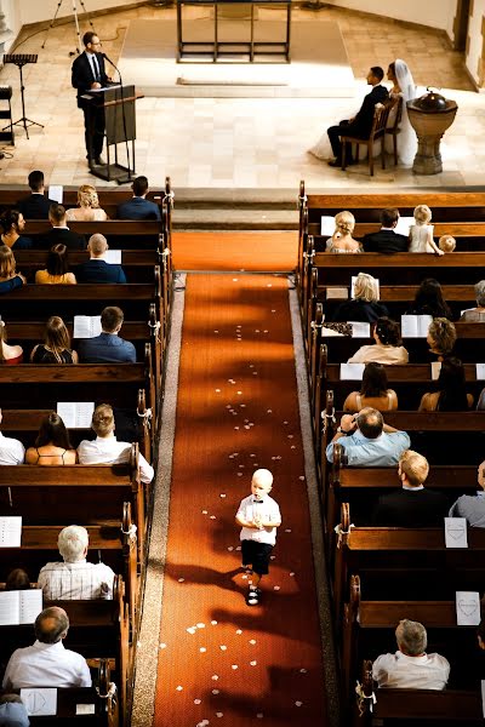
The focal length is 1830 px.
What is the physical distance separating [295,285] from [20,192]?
271 centimetres

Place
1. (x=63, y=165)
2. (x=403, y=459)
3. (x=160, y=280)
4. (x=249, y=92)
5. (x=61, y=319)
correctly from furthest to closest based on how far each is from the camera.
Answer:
(x=249, y=92), (x=63, y=165), (x=160, y=280), (x=61, y=319), (x=403, y=459)

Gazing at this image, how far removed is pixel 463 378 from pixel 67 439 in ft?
8.49

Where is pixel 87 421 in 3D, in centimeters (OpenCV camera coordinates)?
(-95, 35, 1125)

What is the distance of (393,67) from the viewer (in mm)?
20192

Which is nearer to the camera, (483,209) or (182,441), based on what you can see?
(182,441)

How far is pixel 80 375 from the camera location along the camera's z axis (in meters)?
11.8

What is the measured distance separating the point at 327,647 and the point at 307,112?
14598 mm

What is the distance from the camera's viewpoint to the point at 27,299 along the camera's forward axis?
13684mm

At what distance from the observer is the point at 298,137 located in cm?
2274

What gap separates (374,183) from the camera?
67.7 feet

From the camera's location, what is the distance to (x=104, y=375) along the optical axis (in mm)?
11853

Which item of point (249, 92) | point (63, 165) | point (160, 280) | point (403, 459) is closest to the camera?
point (403, 459)

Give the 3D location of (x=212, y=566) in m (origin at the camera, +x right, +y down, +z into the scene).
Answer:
(-0.18, 1.26, 11.32)

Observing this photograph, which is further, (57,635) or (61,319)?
(61,319)

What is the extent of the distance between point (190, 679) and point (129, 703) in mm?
494

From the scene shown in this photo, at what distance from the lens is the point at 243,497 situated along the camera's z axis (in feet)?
40.2

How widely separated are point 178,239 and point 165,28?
405 inches

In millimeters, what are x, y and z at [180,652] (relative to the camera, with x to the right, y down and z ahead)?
(-350, 1621, 10257)

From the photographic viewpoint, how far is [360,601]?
29.0 ft

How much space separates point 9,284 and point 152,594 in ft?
11.7

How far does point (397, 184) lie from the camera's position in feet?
67.5

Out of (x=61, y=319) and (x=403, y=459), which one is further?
(x=61, y=319)
